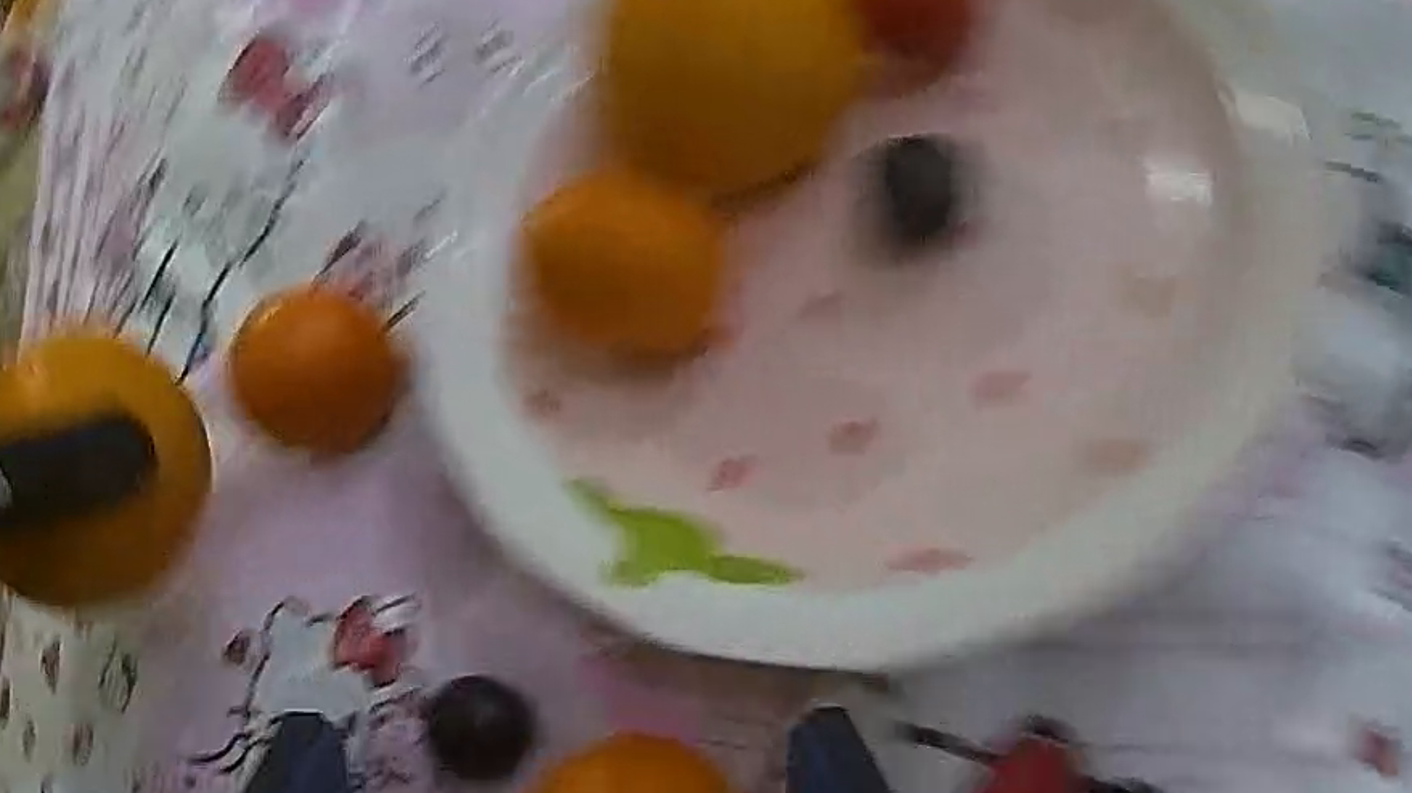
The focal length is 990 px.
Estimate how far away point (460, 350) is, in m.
0.22
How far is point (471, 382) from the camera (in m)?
0.22
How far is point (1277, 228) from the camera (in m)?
0.14
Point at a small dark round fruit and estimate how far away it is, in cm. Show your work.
Location: (476, 721)
Edges: (481, 676), (481, 780)
Size in the image = 780 - 676 = 104 px
Real size ≈ 2.3 cm
Depth = focal length × real size / size in the image = 990 × 2.3 / 104 = 21.9 cm
